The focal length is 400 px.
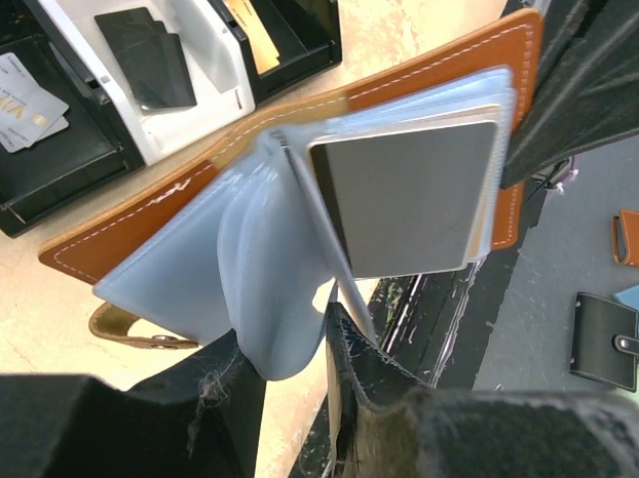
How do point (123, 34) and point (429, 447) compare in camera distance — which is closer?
point (429, 447)

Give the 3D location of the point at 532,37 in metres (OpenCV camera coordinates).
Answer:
(0.058, -0.055, 0.108)

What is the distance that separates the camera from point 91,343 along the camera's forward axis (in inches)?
13.44

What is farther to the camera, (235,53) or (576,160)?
(576,160)

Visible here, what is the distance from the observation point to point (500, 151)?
0.120 metres

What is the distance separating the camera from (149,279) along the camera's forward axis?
4.77 inches

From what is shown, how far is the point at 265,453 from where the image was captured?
0.366m

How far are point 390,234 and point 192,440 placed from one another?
103 millimetres

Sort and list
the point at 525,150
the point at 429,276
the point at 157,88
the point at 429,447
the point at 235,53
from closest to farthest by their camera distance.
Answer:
the point at 429,447 < the point at 525,150 < the point at 235,53 < the point at 157,88 < the point at 429,276

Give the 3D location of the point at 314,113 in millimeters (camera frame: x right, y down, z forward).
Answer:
(-1, -34, 109)

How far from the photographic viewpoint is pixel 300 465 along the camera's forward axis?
1.225 feet

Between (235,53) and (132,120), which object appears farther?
(235,53)

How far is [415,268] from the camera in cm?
16.3

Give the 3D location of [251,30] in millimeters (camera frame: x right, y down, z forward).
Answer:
(-76, -233, 446)

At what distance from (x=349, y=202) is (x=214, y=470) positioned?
85 mm

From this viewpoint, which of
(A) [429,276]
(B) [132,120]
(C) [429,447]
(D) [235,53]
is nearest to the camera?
(C) [429,447]

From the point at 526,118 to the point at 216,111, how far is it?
12.23 inches

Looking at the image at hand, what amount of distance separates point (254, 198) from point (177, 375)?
50mm

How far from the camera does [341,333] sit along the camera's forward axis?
0.108 meters

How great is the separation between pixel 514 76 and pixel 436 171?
0.116 feet

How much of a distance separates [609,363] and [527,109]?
487 millimetres

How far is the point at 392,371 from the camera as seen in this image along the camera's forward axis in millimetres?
83

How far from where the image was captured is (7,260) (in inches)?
13.20
